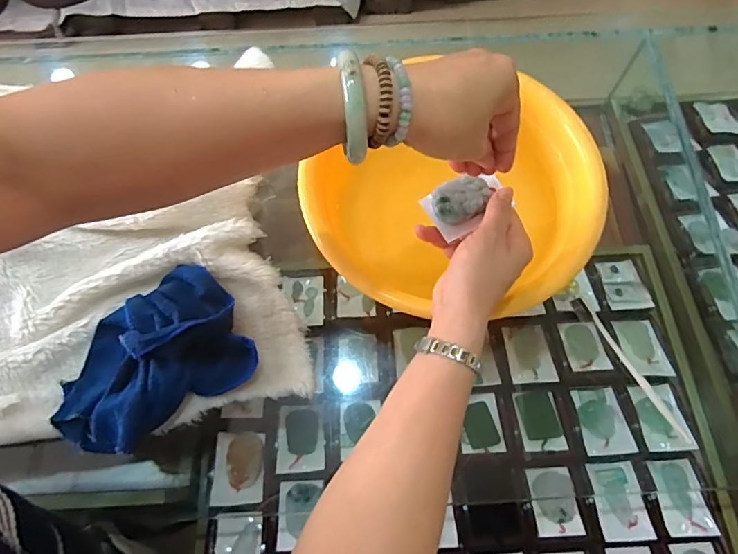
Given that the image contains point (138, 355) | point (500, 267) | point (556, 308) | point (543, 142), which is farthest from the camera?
point (556, 308)

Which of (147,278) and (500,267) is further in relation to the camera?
(147,278)

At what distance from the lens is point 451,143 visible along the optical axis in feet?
1.013

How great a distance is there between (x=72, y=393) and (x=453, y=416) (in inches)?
14.66

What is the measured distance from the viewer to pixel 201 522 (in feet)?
1.814

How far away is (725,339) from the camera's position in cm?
62.3

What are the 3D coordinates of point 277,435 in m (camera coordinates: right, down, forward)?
(-0.105, 0.182, 0.574)

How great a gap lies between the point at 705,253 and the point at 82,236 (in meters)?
0.749

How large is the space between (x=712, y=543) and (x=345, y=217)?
52.1cm

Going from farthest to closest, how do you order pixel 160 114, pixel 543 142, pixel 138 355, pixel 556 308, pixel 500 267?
pixel 556 308, pixel 543 142, pixel 138 355, pixel 500 267, pixel 160 114

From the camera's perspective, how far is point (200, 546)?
0.540 meters

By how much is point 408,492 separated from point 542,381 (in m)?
0.325

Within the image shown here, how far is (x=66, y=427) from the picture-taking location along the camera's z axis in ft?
1.523

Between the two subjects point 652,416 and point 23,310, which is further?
point 652,416

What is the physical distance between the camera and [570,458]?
552 millimetres

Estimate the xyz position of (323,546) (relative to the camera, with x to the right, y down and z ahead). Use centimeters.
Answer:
(-2.7, 16.3, 30.2)

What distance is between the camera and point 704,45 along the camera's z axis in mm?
736

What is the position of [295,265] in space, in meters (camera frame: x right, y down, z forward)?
(-0.100, -0.016, 0.679)

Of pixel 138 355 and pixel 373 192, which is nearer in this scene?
pixel 138 355

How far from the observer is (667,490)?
540 mm

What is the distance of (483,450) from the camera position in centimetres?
55.4

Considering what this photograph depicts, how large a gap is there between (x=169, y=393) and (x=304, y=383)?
125mm

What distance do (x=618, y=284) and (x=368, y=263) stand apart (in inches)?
13.56
